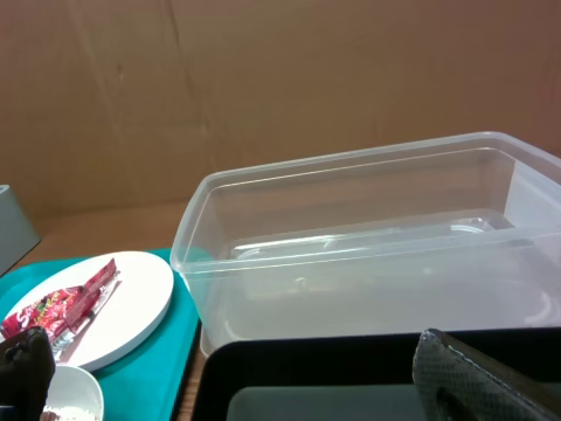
Pointing the TCP at the bowl at pixel x=75, y=392 means moving it in the image down.
To line up with the bowl at pixel x=75, y=392, the gripper must shift left.
To aim directly at the teal tray at pixel x=139, y=380, the end effector must shift, in its own camera frame, down.
Measured from the camera, the pale round plate at pixel x=132, y=313 is 0.391 meters away.
Measured sideways from the fingers, the position of the pale round plate at pixel x=132, y=313 is 0.104 meters to the left.
In the pointing direction, the distance still to close between the jaws and the bowl at pixel x=75, y=392 is 0.132 meters.
The off-center distance of the teal tray at pixel x=139, y=380 from the gripper centerline is 0.080 meters to the left.
